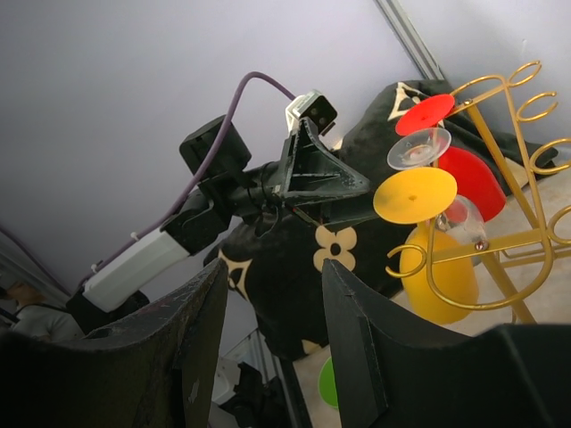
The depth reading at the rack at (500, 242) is 24 centimetres.
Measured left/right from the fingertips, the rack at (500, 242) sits 15 centimetres right.
